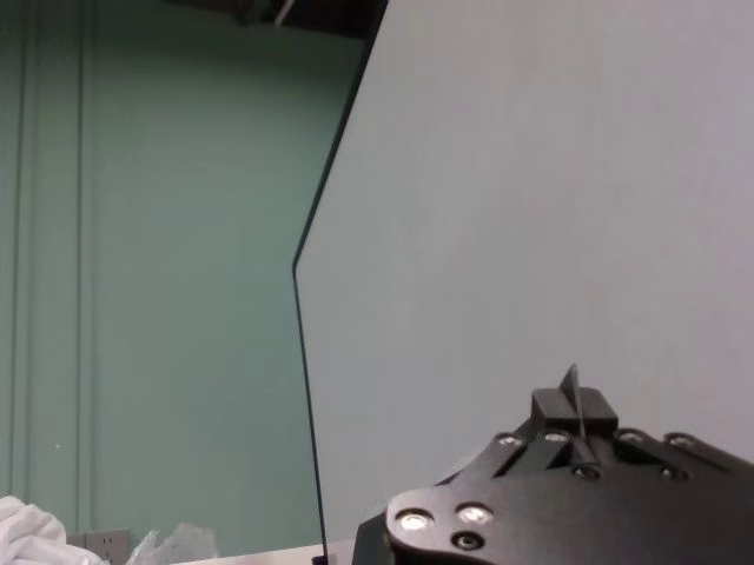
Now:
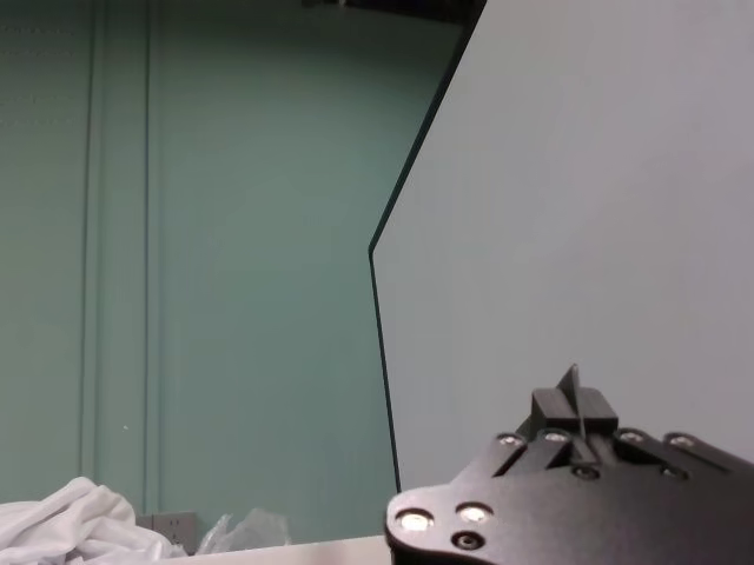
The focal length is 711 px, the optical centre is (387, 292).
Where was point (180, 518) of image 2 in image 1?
[114, 536]
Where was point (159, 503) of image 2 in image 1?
[92, 521]
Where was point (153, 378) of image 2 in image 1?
[86, 396]
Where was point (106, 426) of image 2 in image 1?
[37, 446]
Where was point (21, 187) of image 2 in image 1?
out of view
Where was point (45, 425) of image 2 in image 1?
out of view
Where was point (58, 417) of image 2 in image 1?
out of view
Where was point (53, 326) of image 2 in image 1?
out of view
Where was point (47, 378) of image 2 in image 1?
out of view
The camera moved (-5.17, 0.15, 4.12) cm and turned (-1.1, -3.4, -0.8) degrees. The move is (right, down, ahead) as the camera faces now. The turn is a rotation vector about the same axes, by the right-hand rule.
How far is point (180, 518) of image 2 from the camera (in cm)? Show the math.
In image 1: (114, 536)
Lens distortion: small
Corrected for the turn = (114, 536) rotated by (1.1, 3.4, 0.8) degrees = (160, 513)
Shift in x = 160 - 180 = -20 px
Pixels from centre = 160 - 387 = -227 px
Depth = (focal length × move right - pixels from centre × move ahead) / shift = (711 × (-5.17) - (-227) × 4.12) / (-20) = (-3675.87 - (-935.24)) / (-20) = -2740.63 / (-20) = 137.0 cm
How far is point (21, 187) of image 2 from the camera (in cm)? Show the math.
In image 1: out of view, so can't triangulate
Estimated depth ≈ 153.3 cm
